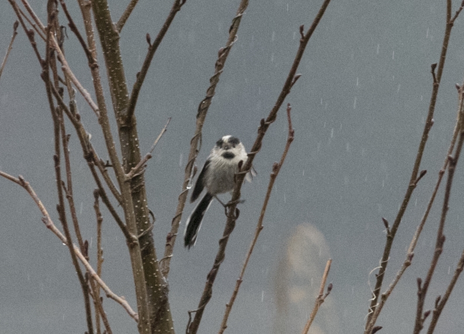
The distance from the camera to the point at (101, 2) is 51.3 centimetres.
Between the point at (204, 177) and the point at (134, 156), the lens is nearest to the point at (134, 156).
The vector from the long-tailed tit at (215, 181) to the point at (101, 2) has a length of 30.2 centimetres.
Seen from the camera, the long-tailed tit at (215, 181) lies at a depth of 78.2 centimetres.
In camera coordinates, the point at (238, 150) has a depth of 81.6 centimetres.
